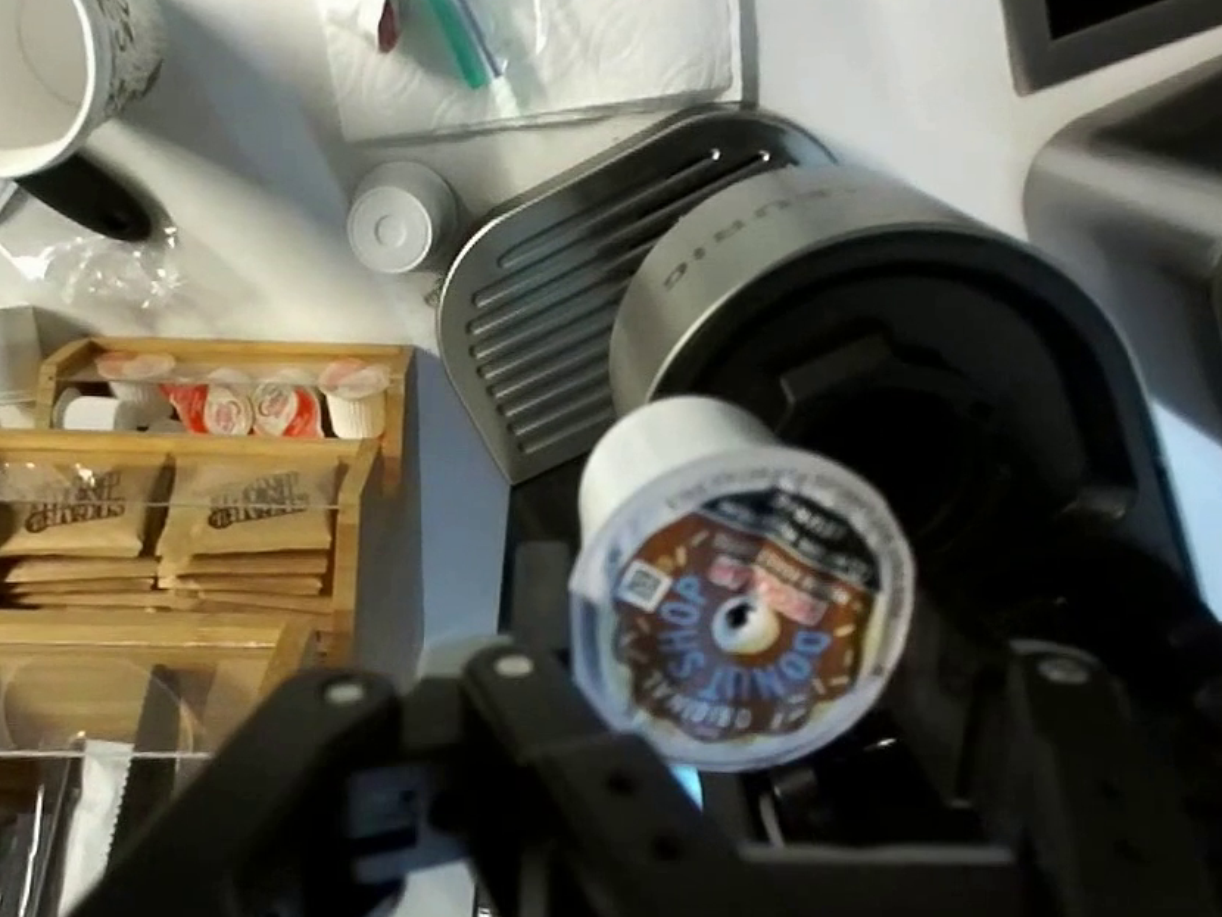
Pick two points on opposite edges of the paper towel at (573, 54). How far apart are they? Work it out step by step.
True size ~ 18.4 cm
Edges: (329, 54), (741, 54)
Size in pixels = 741 - 329 = 412 px
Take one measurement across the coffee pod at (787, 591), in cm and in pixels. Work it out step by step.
True size ~ 4.8 cm
Edges: (575, 570), (911, 604)
Size in pixels = sqrt((911 - 575)**2 + (604 - 570)**2) = 338 px
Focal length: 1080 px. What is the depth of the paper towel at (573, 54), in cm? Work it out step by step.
Depth = focal length * true size / size in pixels = 1080 * 18.4 / 412 = 48.2 cm
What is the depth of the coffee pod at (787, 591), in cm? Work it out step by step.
Depth = focal length * true size / size in pixels = 1080 * 4.8 / 338 = 15.3 cm
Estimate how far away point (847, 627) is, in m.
0.155
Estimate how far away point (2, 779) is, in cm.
30.6
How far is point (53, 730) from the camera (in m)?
0.305
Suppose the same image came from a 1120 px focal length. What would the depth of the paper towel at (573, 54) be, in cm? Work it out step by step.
Depth = focal length * true size / size in pixels = 1120 * 18.4 / 412 = 50.0 cm
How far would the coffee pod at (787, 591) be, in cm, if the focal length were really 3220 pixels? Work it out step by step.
Depth = focal length * true size / size in pixels = 3220 * 4.8 / 338 = 45.7 cm
